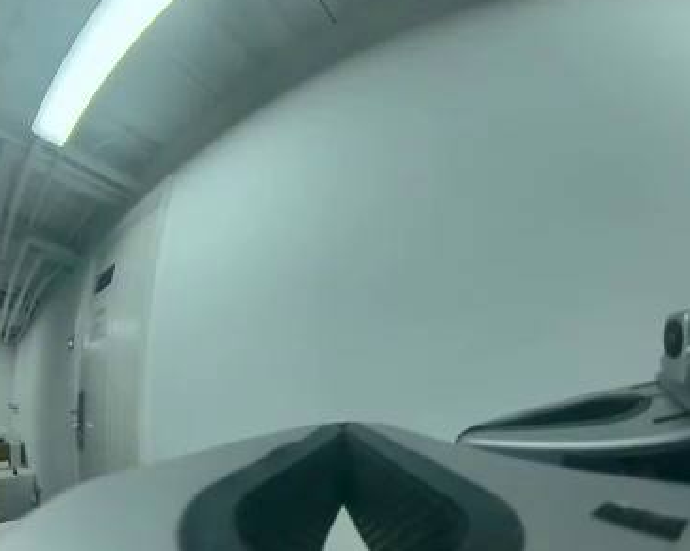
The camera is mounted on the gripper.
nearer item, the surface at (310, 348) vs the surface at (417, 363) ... The surface at (417, 363)
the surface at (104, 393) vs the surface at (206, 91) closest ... The surface at (104, 393)
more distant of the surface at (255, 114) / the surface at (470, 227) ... The surface at (255, 114)
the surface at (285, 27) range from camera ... 0.869 m
